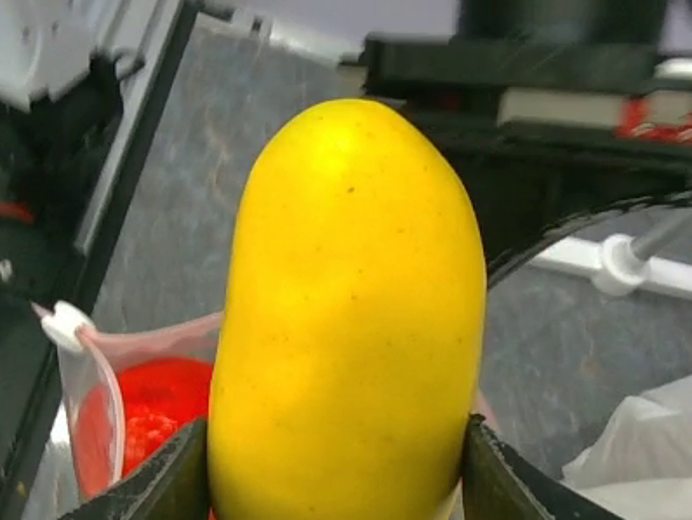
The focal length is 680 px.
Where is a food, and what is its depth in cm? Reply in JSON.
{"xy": [345, 376], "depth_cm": 11.5}
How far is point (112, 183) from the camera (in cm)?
56.5
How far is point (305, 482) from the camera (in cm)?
12.2
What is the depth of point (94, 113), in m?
0.442
